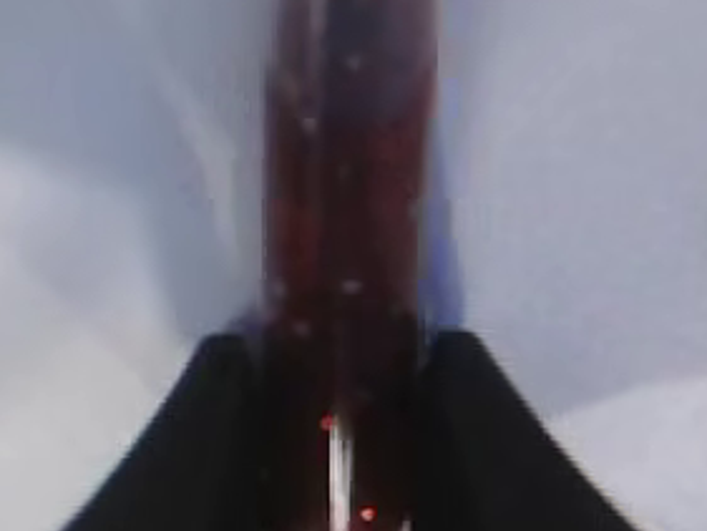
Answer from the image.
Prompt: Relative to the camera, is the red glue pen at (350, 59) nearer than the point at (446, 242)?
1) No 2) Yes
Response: 2

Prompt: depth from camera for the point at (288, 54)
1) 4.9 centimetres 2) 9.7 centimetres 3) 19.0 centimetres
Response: 2

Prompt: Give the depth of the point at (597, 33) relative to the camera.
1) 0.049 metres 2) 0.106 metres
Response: 2

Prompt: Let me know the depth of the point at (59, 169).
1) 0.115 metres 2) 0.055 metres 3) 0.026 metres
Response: 1

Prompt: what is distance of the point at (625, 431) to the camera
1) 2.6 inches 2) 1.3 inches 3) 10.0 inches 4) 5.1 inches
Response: 4

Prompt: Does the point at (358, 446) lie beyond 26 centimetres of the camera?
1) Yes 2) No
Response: 2

